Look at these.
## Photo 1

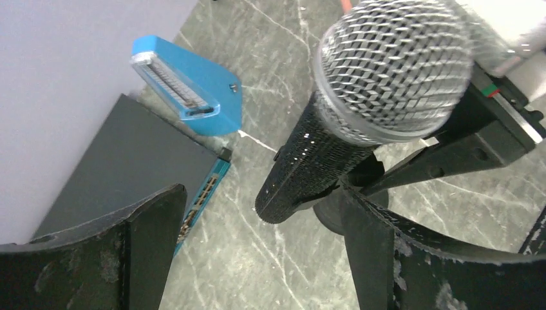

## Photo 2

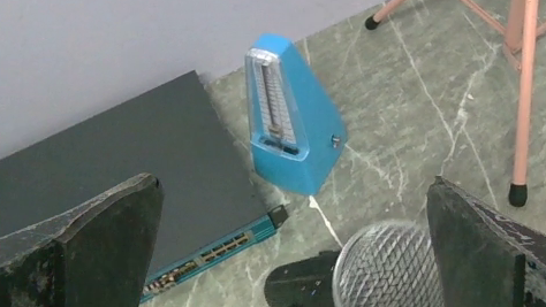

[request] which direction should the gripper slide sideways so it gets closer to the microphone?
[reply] Right.
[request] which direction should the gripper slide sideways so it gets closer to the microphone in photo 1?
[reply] Right.
